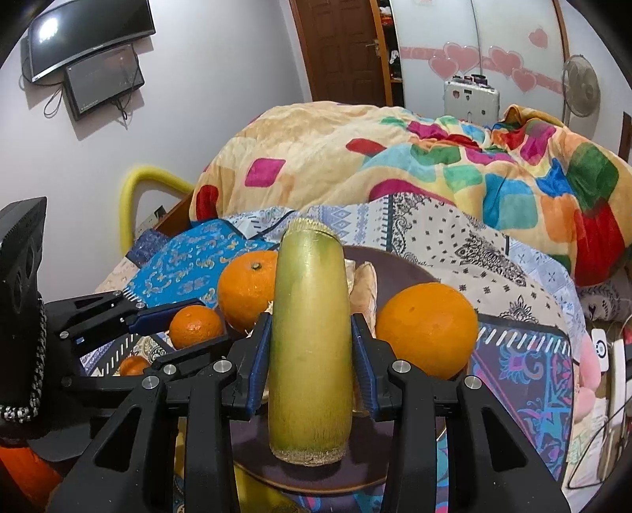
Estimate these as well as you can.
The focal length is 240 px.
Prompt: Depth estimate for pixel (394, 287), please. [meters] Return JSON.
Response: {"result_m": 0.186}

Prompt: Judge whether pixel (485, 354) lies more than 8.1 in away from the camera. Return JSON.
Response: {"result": false}

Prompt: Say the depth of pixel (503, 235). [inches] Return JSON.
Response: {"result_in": 11.3}

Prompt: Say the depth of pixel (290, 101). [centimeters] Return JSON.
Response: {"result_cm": 207.2}

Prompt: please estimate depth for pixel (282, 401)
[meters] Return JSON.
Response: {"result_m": 0.084}

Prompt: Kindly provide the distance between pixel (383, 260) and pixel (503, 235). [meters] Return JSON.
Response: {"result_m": 0.254}

